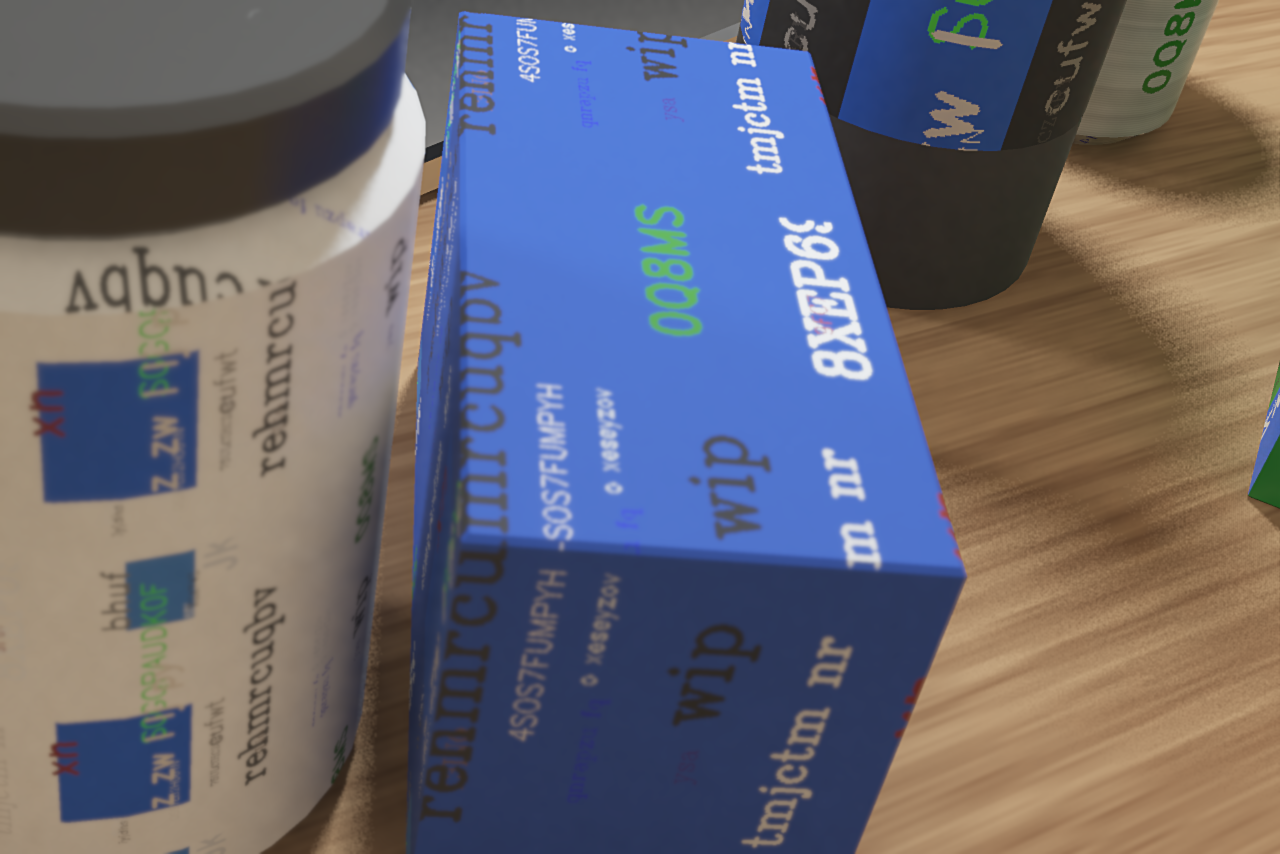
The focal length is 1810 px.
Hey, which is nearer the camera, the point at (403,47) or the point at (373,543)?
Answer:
point at (403,47)
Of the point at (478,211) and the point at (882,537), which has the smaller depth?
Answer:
point at (882,537)
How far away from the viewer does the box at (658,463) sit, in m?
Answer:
0.218
